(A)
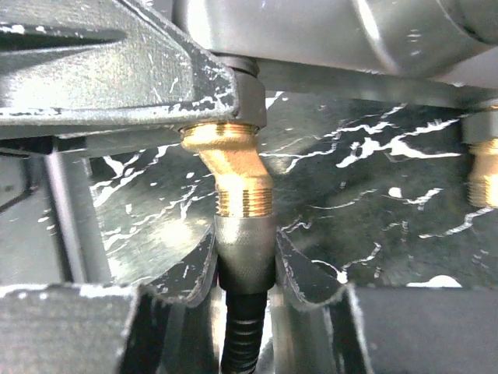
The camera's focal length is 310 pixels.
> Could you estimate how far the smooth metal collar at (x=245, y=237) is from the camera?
about 3.9 inches
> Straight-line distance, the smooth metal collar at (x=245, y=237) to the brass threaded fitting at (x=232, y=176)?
about 0.8 inches
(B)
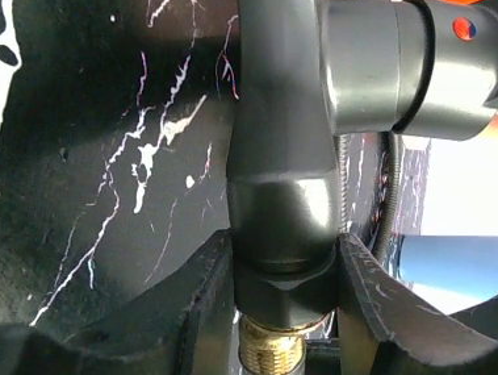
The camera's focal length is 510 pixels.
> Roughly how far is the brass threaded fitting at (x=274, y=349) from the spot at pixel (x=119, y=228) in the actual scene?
about 2.9 inches
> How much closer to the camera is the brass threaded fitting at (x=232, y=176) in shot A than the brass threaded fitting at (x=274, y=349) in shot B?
2.1 inches
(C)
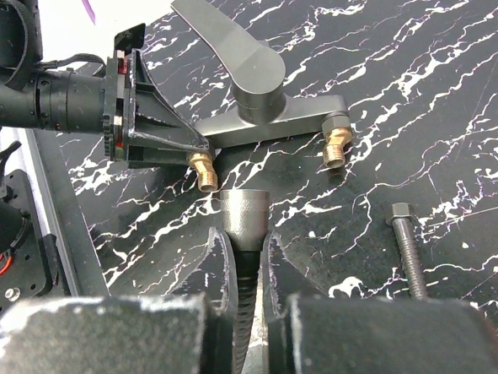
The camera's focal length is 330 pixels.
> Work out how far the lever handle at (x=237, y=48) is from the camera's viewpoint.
about 11.9 inches
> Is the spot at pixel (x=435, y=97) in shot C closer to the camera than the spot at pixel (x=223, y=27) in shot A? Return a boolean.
false
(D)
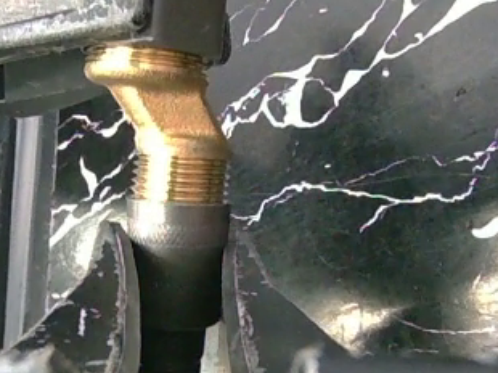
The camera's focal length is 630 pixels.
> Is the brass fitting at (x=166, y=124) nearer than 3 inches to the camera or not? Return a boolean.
false
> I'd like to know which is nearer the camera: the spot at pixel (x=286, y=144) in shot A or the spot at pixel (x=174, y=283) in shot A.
the spot at pixel (x=174, y=283) in shot A
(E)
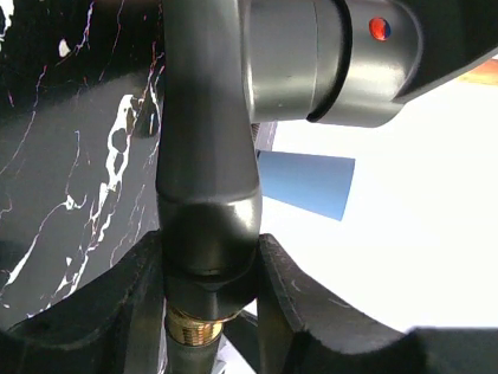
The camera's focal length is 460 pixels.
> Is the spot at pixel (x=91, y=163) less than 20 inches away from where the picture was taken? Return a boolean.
true
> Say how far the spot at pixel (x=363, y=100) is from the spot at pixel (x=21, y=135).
about 5.9 inches
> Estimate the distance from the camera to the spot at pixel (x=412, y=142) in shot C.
about 12.8 inches
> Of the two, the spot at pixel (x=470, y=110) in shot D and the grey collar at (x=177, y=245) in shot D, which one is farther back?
the spot at pixel (x=470, y=110) in shot D
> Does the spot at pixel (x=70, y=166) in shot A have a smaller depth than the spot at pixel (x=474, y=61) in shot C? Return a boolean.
true
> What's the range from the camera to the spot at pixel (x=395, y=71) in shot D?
about 7.7 inches
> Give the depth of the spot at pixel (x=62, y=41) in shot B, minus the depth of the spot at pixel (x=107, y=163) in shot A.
-3.1 inches
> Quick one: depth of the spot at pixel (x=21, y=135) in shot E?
about 5.3 inches
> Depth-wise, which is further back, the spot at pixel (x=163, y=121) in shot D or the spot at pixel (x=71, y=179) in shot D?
the spot at pixel (x=71, y=179) in shot D
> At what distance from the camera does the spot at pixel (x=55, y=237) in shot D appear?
about 10.8 inches
